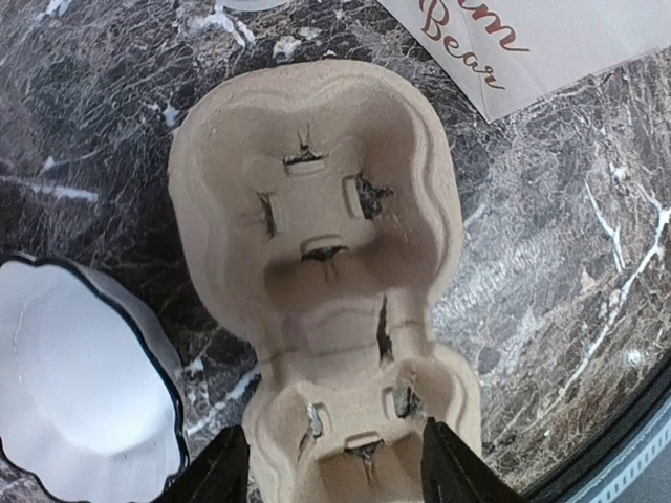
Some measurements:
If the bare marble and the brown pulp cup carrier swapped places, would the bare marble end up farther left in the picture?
yes
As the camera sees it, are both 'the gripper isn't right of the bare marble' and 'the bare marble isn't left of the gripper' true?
yes
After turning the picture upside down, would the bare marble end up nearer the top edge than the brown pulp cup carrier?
yes
